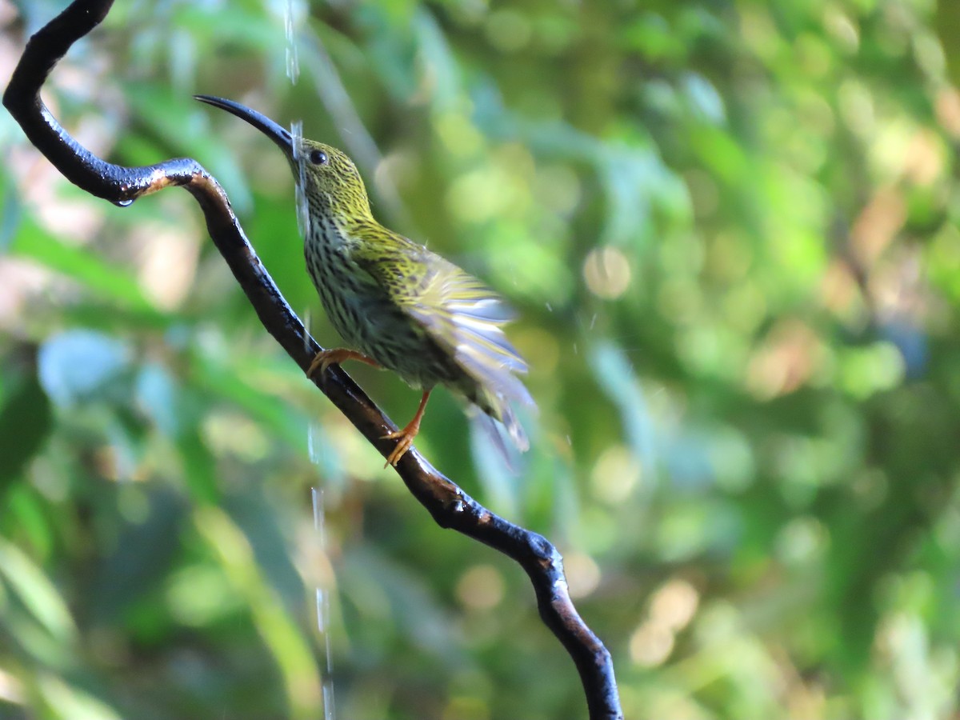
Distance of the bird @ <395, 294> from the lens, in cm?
Around 54.7 cm.

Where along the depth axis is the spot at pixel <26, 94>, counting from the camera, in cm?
I'd say 45.0 cm.

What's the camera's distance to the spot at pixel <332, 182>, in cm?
Close to 56.6 cm.

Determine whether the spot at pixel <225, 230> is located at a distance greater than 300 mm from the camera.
yes

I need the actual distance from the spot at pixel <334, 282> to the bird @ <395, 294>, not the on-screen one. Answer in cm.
Looks like 2.7 cm.

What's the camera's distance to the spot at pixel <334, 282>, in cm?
I'd say 56.0 cm.

